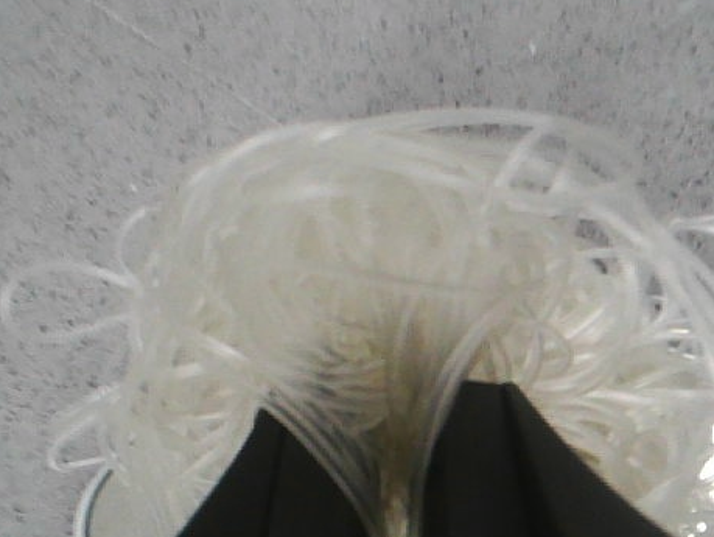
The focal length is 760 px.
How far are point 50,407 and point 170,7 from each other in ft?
0.550

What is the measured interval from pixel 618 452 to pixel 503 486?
72mm

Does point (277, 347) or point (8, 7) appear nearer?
point (277, 347)

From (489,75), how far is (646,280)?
100 millimetres

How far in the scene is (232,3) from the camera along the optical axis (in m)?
0.319

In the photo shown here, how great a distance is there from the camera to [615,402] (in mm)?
155

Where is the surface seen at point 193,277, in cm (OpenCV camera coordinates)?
(-4.0, 0.2, 18.9)

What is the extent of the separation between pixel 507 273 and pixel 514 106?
0.155m

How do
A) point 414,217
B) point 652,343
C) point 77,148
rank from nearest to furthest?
point 414,217, point 652,343, point 77,148

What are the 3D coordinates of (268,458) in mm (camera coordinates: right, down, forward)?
(-11, 23, 93)

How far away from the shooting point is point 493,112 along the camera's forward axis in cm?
27.6

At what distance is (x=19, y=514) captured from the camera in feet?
0.849

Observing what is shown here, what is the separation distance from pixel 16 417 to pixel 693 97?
26.4 centimetres

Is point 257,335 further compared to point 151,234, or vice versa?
point 151,234

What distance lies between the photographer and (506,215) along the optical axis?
0.154m

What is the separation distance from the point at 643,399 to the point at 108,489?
0.175 meters

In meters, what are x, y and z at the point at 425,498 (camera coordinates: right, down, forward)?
(0.008, 0.028, 0.091)

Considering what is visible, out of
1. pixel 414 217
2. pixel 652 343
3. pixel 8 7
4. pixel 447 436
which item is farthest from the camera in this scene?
pixel 8 7

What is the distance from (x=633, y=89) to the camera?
275 millimetres

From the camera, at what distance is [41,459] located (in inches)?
10.43

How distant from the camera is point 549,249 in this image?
15.5 cm

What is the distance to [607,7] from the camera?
0.945 ft

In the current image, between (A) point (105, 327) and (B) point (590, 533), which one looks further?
(A) point (105, 327)
